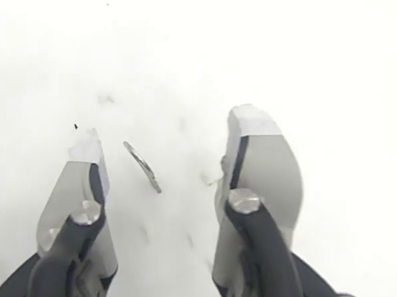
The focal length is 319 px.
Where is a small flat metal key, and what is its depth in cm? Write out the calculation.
Location: (144, 164)
Opposite edges: (126, 141), (161, 191)
Span in the image = √((161 - 126)² + (191 - 141)²) = 61 px
Real span ≈ 3.0 cm
Depth = focal length × real span / span in the image = 319 × 3.0 / 61 = 15.7 cm
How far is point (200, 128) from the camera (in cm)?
16.3
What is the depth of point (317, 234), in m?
0.158
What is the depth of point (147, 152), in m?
0.157
